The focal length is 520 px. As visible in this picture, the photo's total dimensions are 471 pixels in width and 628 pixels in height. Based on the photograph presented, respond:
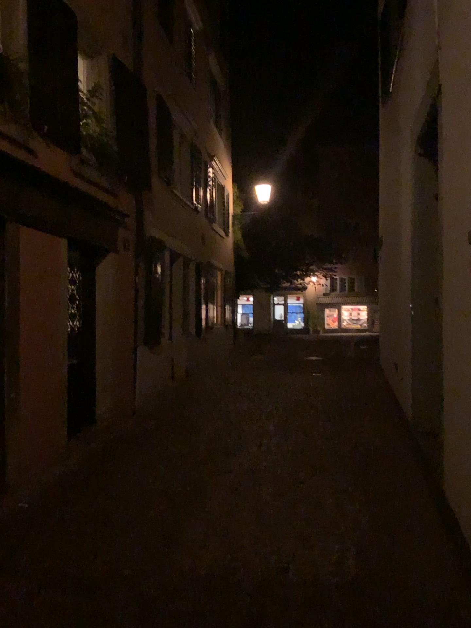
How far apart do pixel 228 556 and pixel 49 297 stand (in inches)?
106

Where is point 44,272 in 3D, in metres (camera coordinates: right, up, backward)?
(-1.65, 0.30, -4.54)

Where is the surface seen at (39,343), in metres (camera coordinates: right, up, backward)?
(-1.67, -0.31, -4.47)

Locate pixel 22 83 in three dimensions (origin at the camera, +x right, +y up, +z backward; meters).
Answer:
(-1.57, 1.66, -3.88)

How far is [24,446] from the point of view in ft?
13.9

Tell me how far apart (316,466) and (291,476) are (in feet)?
1.05

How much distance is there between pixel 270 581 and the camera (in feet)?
9.44

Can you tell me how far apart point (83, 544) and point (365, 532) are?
5.93 ft

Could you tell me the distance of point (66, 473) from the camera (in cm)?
452

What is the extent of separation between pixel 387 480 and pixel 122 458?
7.89 feet

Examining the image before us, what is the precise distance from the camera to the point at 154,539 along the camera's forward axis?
3396 mm

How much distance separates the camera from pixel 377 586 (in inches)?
110

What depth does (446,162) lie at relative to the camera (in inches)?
135

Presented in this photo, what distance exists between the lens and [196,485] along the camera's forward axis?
4.32 meters

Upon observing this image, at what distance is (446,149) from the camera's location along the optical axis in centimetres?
344

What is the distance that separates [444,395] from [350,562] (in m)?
1.24

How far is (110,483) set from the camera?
171 inches
